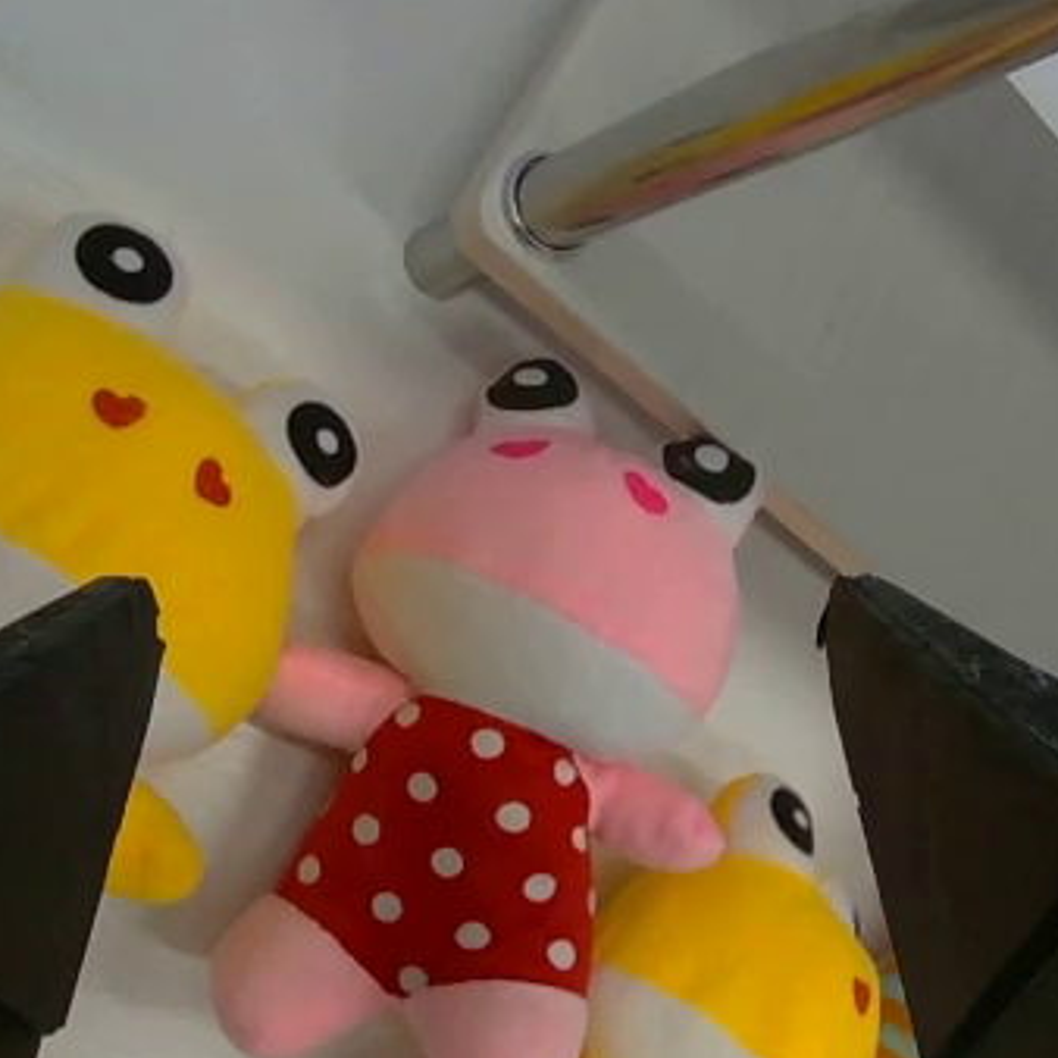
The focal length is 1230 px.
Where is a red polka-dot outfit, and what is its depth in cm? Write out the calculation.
Position in the image: (442, 862)
Endpoints: (435, 699), (435, 984)
Size in pixels = 984 - 699 = 285 px
Real size ≈ 7.0 cm
Depth = focal length · real size / size in pixels = 1230 · 7.0 / 285 = 30.2 cm
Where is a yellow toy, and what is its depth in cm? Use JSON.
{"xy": [4, 449], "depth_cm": 24.9}
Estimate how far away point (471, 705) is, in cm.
31.9
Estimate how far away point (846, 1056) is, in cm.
35.5
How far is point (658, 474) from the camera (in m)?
0.342
